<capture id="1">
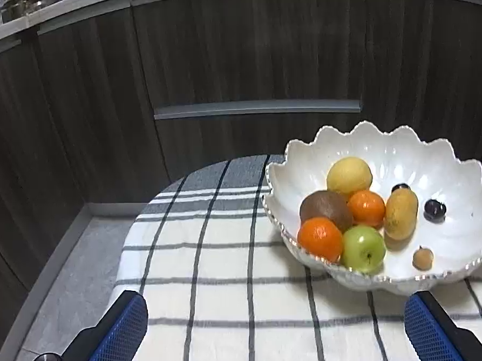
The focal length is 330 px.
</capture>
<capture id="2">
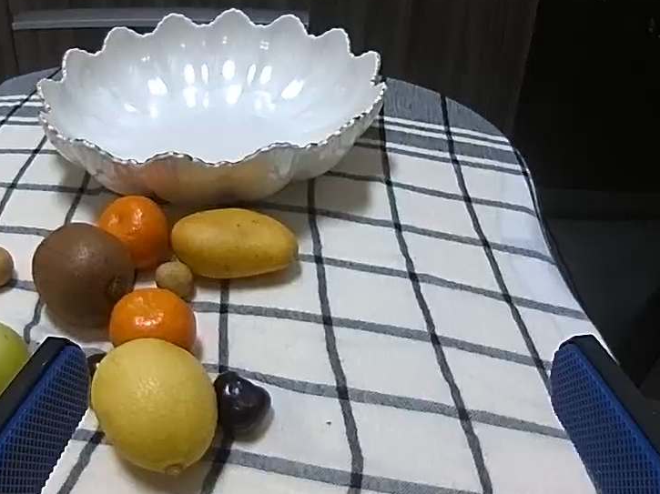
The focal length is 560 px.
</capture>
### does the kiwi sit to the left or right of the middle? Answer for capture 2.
left

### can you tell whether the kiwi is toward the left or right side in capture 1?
right

